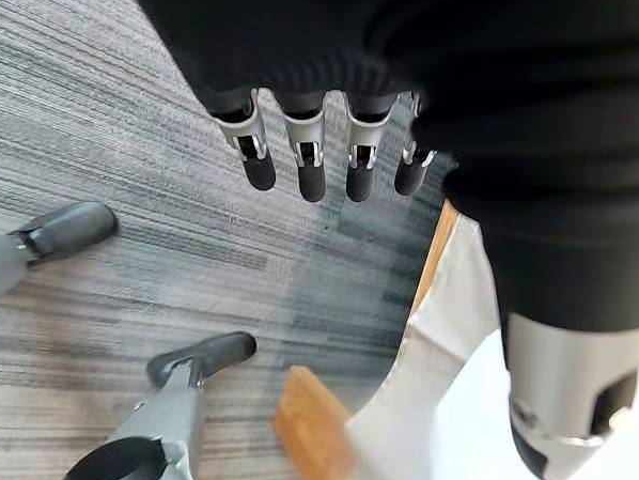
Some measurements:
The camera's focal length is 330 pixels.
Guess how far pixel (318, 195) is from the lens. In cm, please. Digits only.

19.2

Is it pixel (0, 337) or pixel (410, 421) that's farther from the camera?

pixel (0, 337)

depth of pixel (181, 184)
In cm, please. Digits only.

54.9

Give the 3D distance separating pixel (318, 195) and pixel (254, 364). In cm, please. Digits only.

53.6

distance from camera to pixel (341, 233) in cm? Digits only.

67.5

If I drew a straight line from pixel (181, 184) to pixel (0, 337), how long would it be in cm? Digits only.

33.1

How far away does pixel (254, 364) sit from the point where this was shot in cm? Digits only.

64.1

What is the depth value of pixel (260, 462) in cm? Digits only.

67.6

